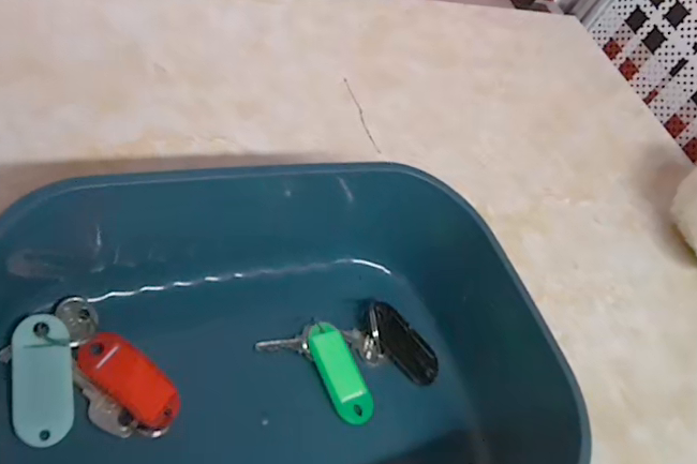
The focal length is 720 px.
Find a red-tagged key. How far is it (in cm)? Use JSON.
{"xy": [116, 364], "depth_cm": 30.1}
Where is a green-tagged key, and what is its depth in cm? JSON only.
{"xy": [323, 342], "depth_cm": 35.7}
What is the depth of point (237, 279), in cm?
36.4
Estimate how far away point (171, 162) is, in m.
0.40
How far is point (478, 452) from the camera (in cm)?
36.1
